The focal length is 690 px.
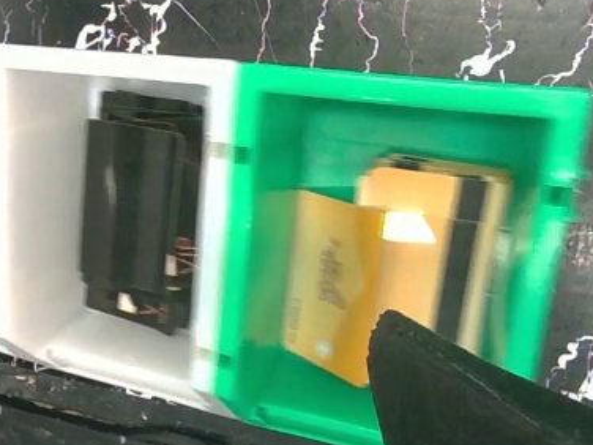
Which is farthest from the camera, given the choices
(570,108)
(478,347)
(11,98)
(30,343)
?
(30,343)

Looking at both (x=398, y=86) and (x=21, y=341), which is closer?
(x=398, y=86)

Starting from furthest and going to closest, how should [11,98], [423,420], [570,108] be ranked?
1. [11,98]
2. [570,108]
3. [423,420]

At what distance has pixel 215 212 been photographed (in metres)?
0.279

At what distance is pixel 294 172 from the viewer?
12.73 inches

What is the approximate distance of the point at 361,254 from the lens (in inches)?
12.78

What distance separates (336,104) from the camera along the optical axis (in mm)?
331

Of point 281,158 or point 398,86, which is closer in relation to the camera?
point 398,86

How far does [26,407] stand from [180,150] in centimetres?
22.5

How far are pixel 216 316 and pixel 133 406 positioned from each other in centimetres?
15.4

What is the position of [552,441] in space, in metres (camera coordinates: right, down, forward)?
(0.029, 0.025, 0.084)

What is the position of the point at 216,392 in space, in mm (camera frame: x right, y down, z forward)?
(-36, 75, 299)

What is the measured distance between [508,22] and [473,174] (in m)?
0.066

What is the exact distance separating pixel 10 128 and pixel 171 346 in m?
0.144

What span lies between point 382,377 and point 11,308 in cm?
24.1

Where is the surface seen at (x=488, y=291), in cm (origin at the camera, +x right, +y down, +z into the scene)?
(8.1, 3.0, 31.4)

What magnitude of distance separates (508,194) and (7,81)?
0.738 feet

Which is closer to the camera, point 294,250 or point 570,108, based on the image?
point 570,108

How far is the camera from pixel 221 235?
280 millimetres

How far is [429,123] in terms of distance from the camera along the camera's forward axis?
1.068ft

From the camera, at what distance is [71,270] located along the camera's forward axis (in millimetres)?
364

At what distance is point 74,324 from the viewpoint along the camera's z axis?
372 mm

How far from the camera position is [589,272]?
1.069 ft
